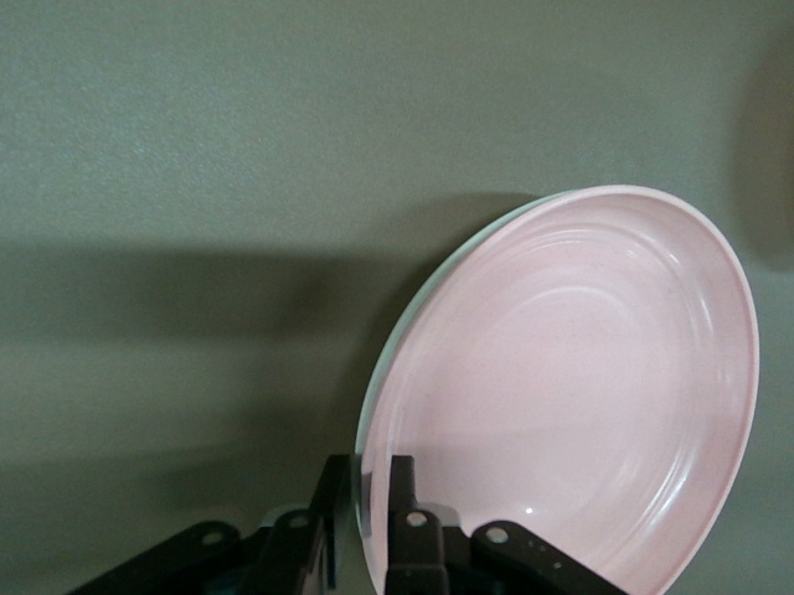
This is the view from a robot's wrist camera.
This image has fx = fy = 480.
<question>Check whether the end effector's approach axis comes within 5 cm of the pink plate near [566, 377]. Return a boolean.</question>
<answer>False</answer>
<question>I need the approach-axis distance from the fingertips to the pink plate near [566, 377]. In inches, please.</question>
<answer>1.7</answer>
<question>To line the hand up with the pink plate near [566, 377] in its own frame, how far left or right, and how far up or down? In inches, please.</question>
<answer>3.2 right, 1.0 up</answer>
